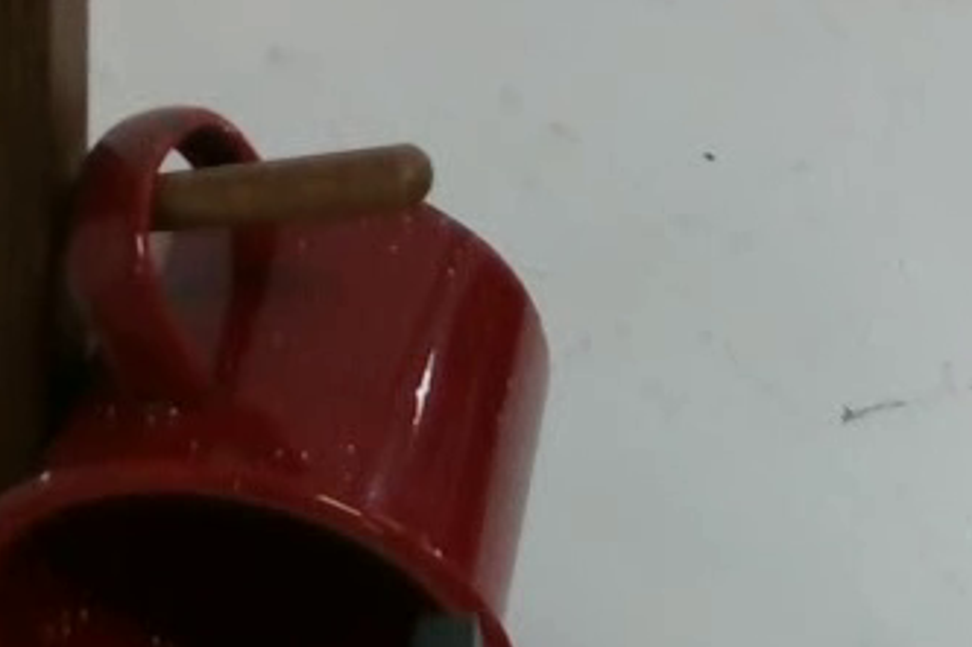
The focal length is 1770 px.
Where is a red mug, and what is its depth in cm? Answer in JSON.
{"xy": [288, 469], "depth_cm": 28.6}
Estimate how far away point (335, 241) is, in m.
0.328
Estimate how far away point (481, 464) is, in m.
0.317
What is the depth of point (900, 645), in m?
0.468
